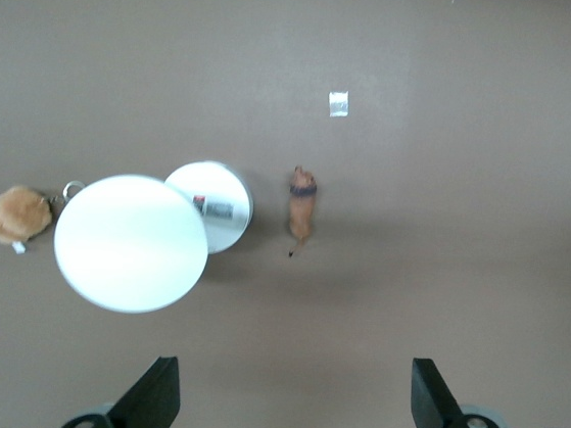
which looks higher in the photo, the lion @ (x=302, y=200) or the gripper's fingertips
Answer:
the lion @ (x=302, y=200)
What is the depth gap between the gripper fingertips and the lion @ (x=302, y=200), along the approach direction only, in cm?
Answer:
32.1
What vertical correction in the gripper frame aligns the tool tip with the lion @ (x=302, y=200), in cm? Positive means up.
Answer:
5.5
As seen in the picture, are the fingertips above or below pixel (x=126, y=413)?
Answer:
above
